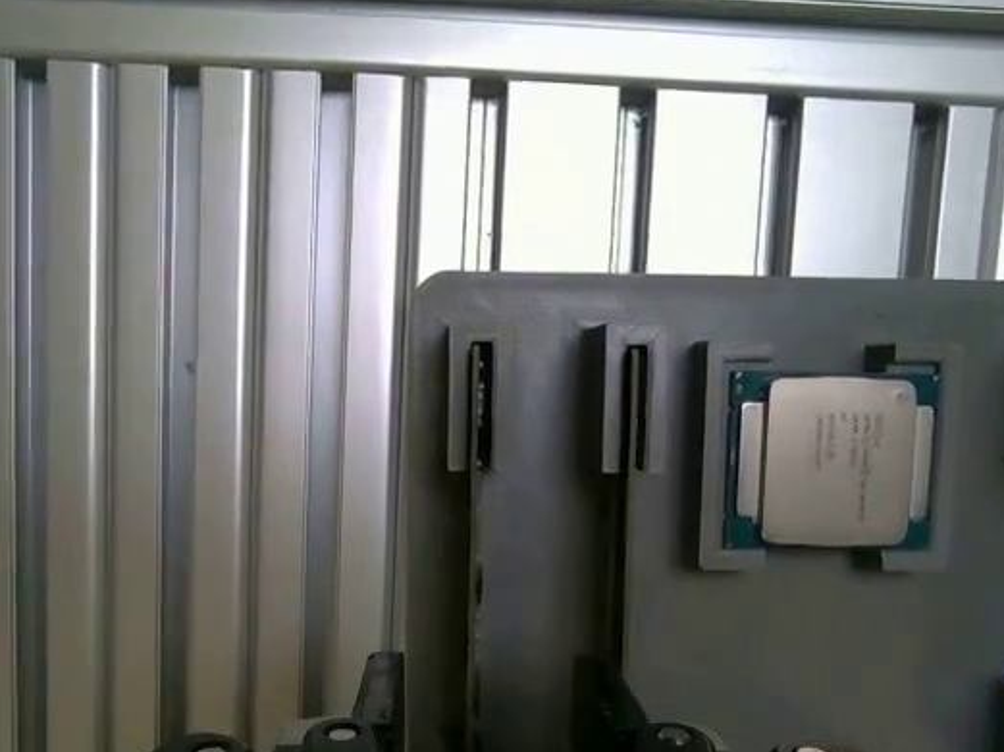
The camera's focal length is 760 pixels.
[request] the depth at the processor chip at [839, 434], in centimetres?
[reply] 18.6 centimetres
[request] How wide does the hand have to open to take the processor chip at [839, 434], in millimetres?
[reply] 38 millimetres
